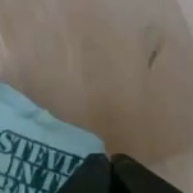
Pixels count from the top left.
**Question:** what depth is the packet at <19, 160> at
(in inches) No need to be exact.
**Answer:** 5 in.

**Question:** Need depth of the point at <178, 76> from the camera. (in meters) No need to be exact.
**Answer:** 0.11 m or so.

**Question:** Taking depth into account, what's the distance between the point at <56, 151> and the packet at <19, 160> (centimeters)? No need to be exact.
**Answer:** Roughly 1 cm.

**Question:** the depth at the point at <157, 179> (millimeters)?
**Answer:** I'd estimate 88 mm.

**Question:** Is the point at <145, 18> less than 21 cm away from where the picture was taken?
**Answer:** Yes.

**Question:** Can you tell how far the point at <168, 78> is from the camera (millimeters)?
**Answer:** 115 mm, roughly.

